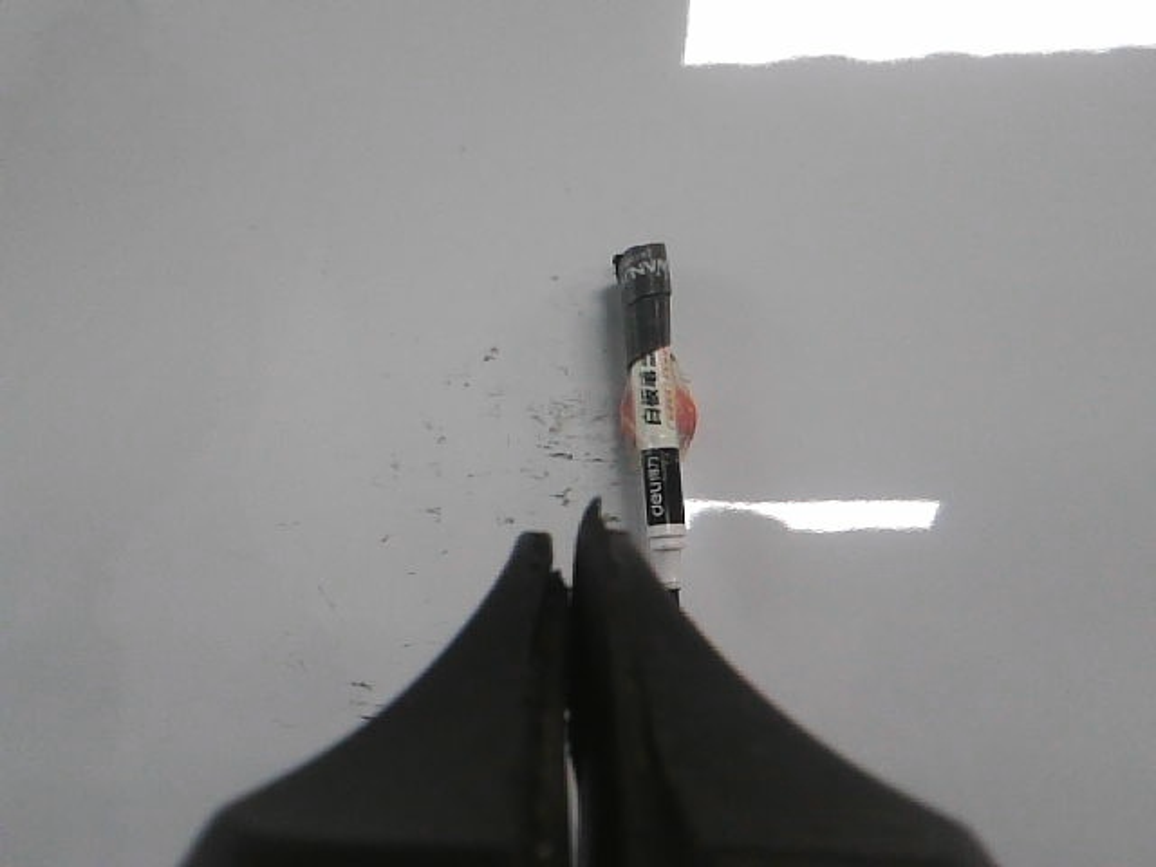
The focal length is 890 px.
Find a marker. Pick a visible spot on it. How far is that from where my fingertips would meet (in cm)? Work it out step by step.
Where the fingertips would meet: pixel (576, 649), depth ≈ 11.6 cm
Marker: pixel (656, 398), depth ≈ 32.9 cm
Ahead = object depth - fingertip depth = 32.9 - 11.6 = 21.3 cm
Right of the fingertips ≈ 2.9 cm
Down from the fingertips ≈ -3.2 cm
Straight-line distance = √(ahead² + right² + down²) = √(21.3² + 2.9² + (-3.2)²) = 21.7 cm
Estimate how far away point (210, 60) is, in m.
0.382
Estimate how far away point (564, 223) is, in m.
0.368
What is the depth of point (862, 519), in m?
0.344
